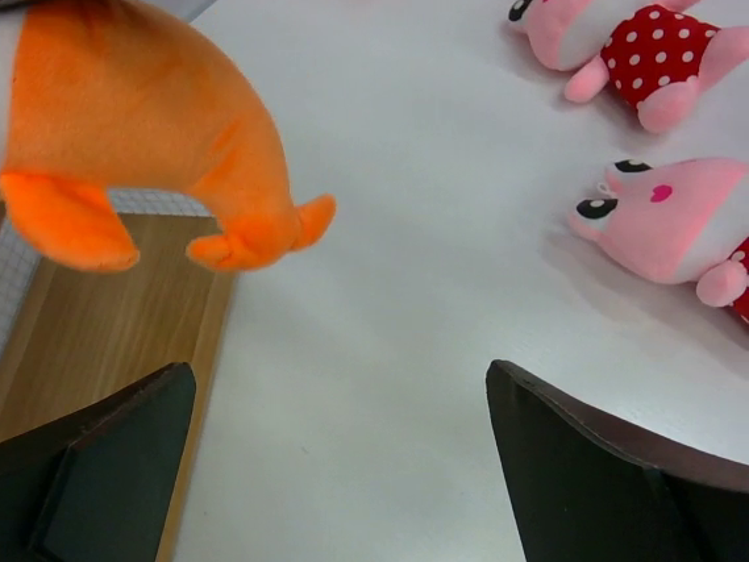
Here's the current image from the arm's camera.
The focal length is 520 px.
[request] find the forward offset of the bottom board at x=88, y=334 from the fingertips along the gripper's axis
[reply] about 181 millimetres
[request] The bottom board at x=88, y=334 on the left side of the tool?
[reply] yep
